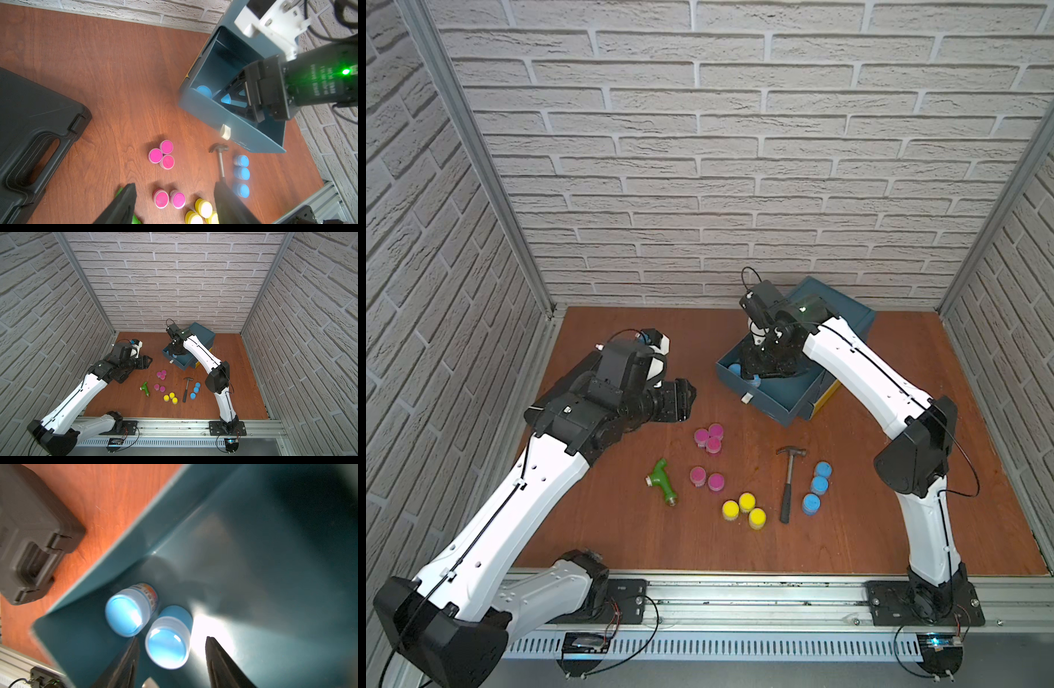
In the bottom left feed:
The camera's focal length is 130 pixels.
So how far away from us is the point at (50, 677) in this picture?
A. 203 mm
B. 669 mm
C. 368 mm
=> C.
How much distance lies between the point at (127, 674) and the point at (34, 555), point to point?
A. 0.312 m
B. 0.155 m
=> A.
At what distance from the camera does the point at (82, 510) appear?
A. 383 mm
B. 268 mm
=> B.
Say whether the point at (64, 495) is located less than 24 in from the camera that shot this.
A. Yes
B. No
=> A.
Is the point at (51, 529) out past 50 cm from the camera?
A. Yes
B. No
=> B.
